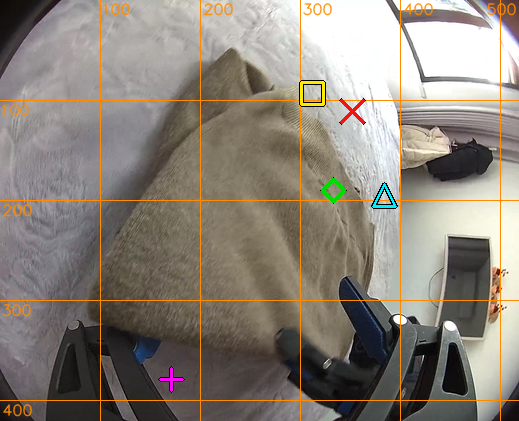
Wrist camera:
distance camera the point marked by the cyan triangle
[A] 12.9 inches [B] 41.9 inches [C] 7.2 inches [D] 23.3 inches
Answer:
D
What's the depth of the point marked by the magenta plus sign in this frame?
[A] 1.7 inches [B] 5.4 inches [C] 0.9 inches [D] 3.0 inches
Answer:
B
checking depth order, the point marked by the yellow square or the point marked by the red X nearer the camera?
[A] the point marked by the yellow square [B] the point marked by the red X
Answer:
A
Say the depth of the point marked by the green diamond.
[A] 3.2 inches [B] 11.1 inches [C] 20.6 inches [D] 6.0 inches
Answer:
B
